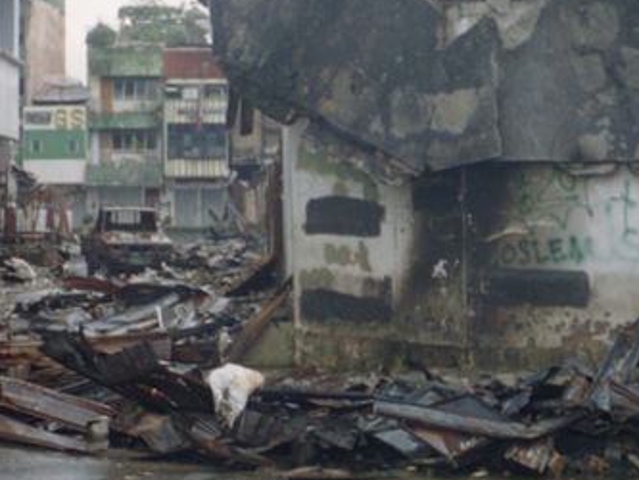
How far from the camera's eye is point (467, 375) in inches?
328

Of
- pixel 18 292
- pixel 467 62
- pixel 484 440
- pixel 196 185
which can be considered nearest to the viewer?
pixel 484 440

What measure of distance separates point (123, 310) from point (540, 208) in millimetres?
6994

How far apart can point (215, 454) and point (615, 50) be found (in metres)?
5.30

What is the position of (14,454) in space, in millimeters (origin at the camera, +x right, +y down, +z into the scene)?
(-2354, 1642, 6883)

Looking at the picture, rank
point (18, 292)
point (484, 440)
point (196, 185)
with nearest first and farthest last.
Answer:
point (484, 440), point (18, 292), point (196, 185)

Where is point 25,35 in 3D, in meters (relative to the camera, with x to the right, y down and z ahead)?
(-16.24, -11.31, 48.08)

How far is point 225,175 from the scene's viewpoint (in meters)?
47.8

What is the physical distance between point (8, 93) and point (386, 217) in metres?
15.5

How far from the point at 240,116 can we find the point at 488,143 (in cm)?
366

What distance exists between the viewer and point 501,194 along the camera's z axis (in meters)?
8.41

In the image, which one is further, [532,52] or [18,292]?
[18,292]

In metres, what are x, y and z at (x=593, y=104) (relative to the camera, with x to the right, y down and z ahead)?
(2.60, -1.29, 8.37)

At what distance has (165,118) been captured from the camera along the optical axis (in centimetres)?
4717

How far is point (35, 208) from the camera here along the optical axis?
33.9 meters

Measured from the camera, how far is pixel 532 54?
8.43 m

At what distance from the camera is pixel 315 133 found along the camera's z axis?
8634mm

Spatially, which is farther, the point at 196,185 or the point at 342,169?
the point at 196,185

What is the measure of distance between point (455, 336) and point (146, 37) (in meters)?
45.9

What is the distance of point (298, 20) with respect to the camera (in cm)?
869

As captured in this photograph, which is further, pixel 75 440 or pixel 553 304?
pixel 553 304

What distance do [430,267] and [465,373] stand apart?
1032mm

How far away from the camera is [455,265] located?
8472 mm
